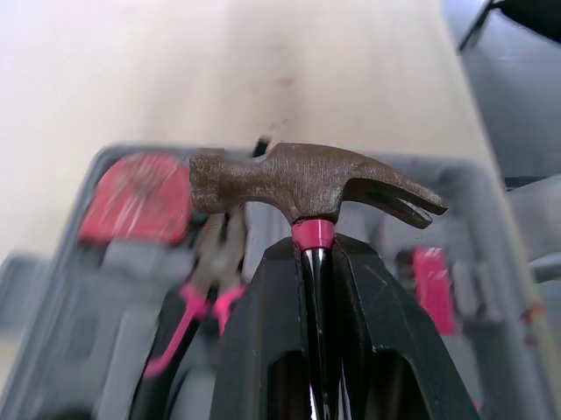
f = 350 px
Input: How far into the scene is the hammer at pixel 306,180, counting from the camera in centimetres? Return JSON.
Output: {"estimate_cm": 9.7}
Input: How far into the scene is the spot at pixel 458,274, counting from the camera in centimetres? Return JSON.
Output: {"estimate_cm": 18.7}
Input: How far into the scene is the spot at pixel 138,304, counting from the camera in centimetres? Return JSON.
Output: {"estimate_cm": 17.9}
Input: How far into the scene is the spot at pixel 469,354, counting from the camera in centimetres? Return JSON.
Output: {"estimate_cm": 16.5}
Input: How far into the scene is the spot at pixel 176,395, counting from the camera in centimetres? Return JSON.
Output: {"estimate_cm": 15.9}
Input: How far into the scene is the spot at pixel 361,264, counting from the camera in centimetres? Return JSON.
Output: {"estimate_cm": 7.7}
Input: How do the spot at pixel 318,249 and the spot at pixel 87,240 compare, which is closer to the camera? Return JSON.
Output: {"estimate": "spot at pixel 318,249"}
